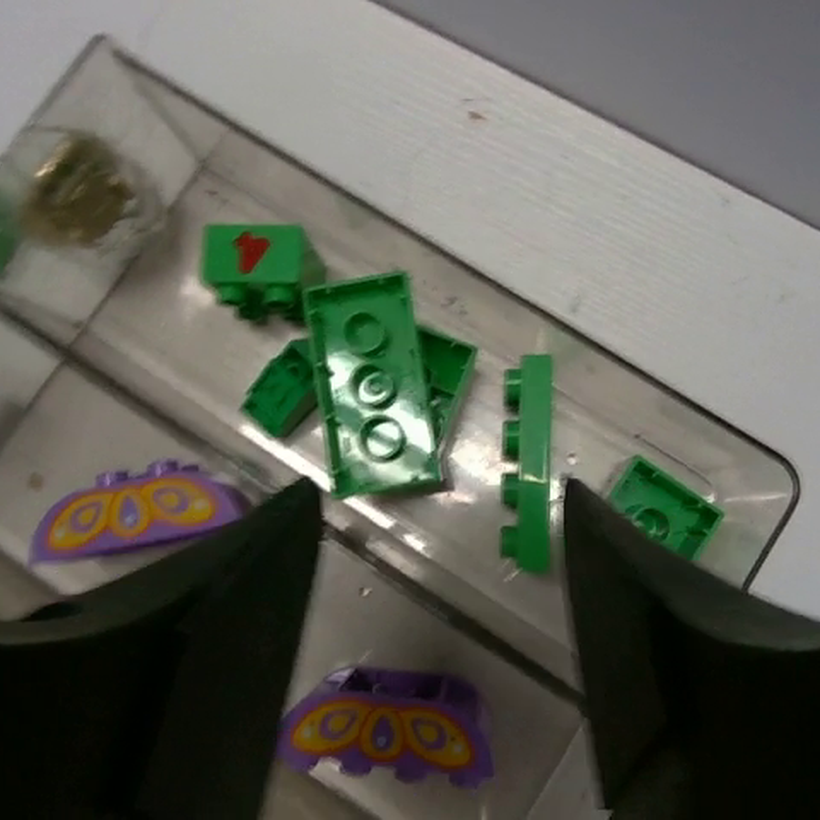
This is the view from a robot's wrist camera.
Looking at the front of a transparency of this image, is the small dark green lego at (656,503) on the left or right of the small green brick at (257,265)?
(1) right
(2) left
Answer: 1
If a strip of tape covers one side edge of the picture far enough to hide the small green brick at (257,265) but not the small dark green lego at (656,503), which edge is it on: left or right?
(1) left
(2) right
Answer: 1
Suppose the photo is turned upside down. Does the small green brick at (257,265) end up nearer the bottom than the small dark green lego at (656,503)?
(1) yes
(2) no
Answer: 1
